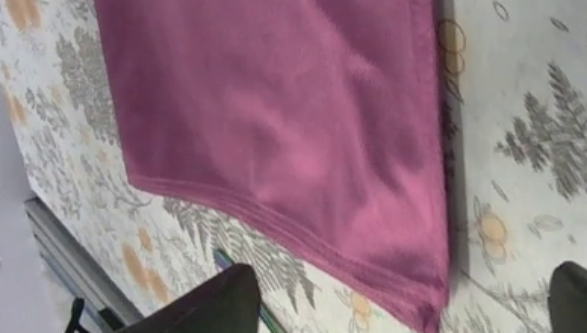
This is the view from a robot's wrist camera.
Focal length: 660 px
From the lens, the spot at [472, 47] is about eighteen centimetres away.
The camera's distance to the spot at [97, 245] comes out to sixty-one centimetres.
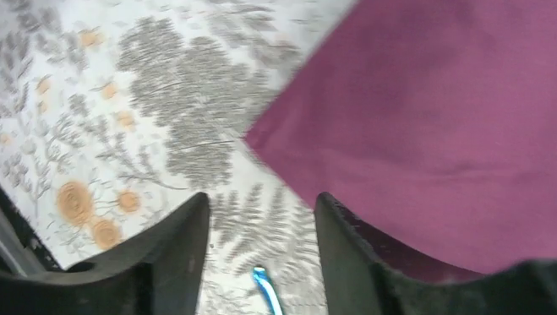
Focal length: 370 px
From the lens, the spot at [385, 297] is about six centimetres away.
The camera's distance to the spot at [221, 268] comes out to twenty-nine centimetres.
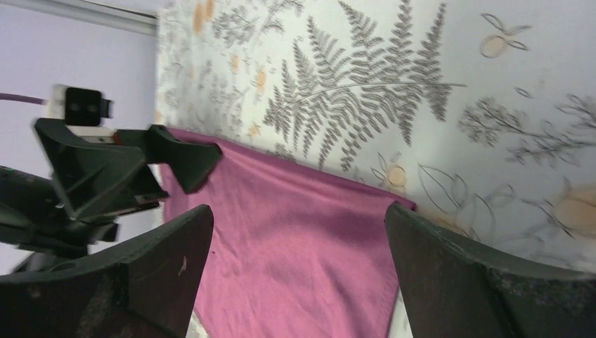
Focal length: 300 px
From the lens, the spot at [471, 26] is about twelve centimetres away.
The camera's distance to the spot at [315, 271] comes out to twenty centimetres.
